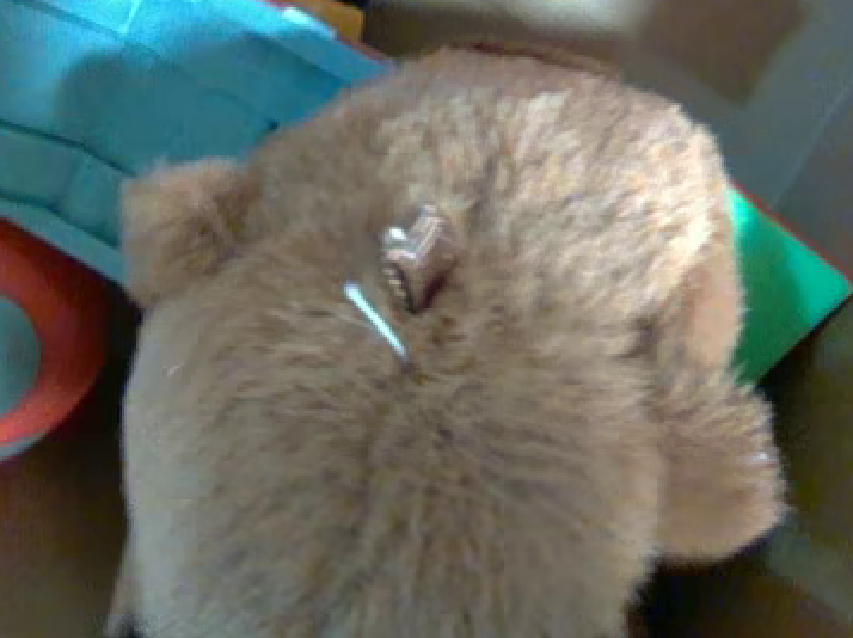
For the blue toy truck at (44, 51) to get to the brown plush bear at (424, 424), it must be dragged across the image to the right.
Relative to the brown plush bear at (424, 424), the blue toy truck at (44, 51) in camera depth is farther.
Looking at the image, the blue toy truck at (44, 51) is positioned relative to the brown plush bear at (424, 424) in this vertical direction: up.
